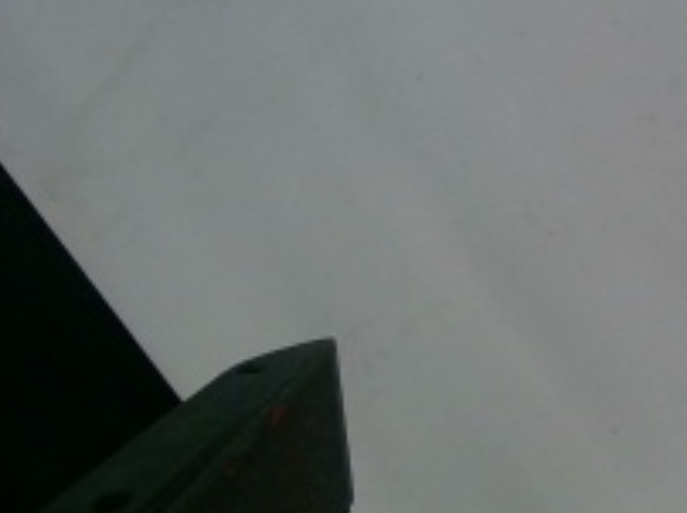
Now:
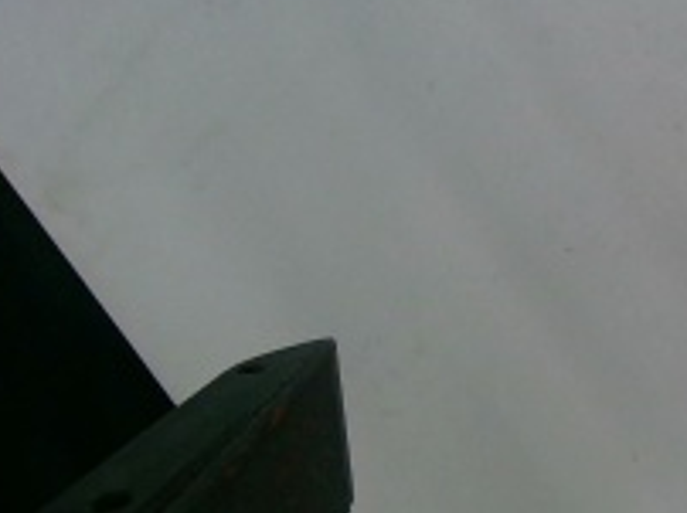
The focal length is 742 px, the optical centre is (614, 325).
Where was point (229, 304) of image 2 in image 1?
[224, 288]
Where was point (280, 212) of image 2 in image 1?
[274, 200]
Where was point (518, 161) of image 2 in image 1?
[501, 150]
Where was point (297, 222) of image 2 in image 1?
[290, 210]
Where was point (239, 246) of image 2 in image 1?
[234, 233]
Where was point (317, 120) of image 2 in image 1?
[309, 112]
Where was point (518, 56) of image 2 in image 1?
[501, 51]
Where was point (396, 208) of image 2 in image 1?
[385, 196]
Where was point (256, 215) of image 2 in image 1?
[250, 203]
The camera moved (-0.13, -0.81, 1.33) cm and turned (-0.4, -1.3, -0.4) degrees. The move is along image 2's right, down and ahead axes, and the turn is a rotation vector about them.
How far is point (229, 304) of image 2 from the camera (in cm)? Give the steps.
Match in image 1: (224, 288)
Lens distortion: small
With the camera's turn undone = (224, 288) rotated by (0.4, 1.3, 0.4) degrees = (245, 281)
Parallax in y = 281 - 304 = -23 px
Pixels from centre = 281 - 325 = -44 px
Depth = (focal length * move down - pixels from centre * move ahead) / parallax = (742 * (-0.81) - (-44) * 1.33) / (-23) = (-601.02 - (-58.52)) / (-23) = -542.5 / (-23) = 23.6 cm
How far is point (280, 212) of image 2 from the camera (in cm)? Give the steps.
Match in image 1: (274, 200)
Lens distortion: small
With the camera's turn undone = (274, 200) rotated by (0.4, 1.3, 0.4) degrees = (295, 194)
Parallax in y = 194 - 212 = -18 px
Pixels from centre = 194 - 325 = -131 px
Depth = (focal length * move down - pixels from centre * move ahead) / parallax = (742 * (-0.81) - (-131) * 1.33) / (-18) = (-601.02 - (-174.23)) / (-18) = -426.79 / (-18) = 23.7 cm
